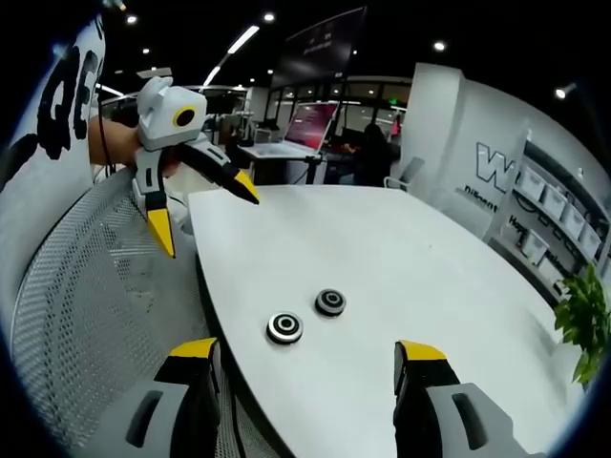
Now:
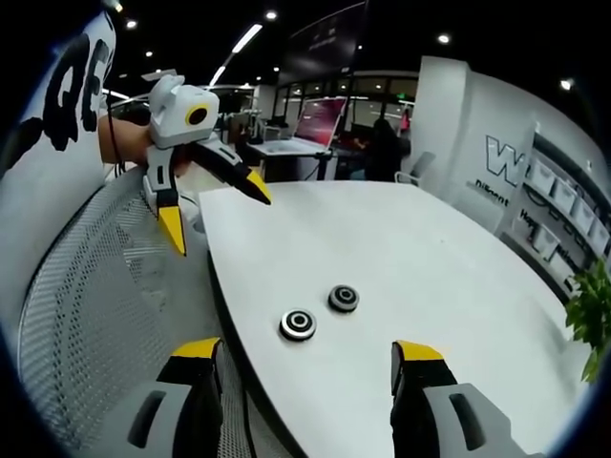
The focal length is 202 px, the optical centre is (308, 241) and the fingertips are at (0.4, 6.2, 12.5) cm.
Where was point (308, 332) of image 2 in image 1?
[294, 336]
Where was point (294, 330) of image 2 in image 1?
[281, 333]
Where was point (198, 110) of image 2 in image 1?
[185, 111]
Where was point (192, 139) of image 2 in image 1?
[180, 141]
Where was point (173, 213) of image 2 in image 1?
[161, 215]
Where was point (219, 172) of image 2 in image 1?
[207, 172]
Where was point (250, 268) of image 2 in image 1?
[238, 270]
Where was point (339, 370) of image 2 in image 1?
[326, 373]
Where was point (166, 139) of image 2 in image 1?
[154, 141]
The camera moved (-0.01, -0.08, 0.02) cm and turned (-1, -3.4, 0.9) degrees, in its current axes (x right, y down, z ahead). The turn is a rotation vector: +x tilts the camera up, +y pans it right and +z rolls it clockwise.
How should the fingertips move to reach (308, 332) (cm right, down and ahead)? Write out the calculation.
In image 1: (294, 336)
Lens distortion: small
With the camera's turn undone = (294, 336) rotated by (1, 3.4, -0.9) degrees = (308, 332)
Parallax in x = 308 − 308 = 0 px, too small to triangulate
Depth ≈ 21.5 cm
Right of the camera ≈ 0.0 cm
Down from the camera ≈ 10.4 cm
Offset = (right, down, depth) − fingertips = (0.0, 10.4, 21.5) − (0.4, 6.2, 12.5) = (-0.4, 4.2, 9.0) cm
Between the fingers? no
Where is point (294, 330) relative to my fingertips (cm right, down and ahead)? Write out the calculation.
In image 1: (281, 333)
Lens distortion: small
With the camera's turn undone = (281, 333) rotated by (1, 3.4, -0.9) degrees = (295, 329)
Parallax in x = 295 − 294 = 1 px, too small to triangulate
Depth ≈ 21.5 cm
Right of the camera ≈ -1.6 cm
Down from the camera ≈ 10.1 cm
Offset = (right, down, depth) − fingertips = (-1.6, 10.1, 21.5) − (0.4, 6.2, 12.5) = (-2.0, 3.9, 9.0) cm
Between the fingers? no
